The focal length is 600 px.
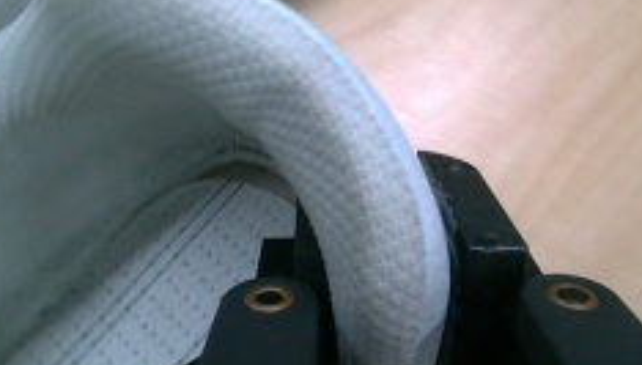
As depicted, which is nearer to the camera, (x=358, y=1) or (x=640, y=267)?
(x=640, y=267)

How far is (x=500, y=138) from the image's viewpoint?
0.691 ft

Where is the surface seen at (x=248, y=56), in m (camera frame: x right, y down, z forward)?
(-0.009, -0.016, 0.075)

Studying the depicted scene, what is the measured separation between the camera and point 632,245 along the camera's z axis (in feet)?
0.660

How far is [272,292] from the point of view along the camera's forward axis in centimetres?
7.5

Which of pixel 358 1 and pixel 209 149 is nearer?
pixel 209 149

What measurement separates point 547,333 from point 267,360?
0.032 metres

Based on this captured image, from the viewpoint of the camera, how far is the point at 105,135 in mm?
104

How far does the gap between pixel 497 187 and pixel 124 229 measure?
125mm

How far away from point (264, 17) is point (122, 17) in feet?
0.063

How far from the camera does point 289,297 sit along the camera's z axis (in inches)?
2.91

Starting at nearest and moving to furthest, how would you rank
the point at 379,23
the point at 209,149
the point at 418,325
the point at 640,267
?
the point at 418,325 < the point at 209,149 < the point at 640,267 < the point at 379,23

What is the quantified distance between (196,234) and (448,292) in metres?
0.077

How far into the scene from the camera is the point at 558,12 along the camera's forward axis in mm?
231

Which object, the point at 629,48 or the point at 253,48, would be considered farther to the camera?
the point at 629,48

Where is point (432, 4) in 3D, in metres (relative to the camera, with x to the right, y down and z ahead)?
(0.042, -0.067, 0.227)

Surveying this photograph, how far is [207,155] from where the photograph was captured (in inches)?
5.52

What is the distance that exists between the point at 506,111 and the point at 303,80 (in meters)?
0.157

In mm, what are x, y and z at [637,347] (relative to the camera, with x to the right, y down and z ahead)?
(34, 18, 64)

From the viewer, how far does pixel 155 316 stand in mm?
134

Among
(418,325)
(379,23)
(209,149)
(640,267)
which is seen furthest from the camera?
(379,23)

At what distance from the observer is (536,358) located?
6.8cm

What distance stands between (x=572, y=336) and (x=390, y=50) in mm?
166
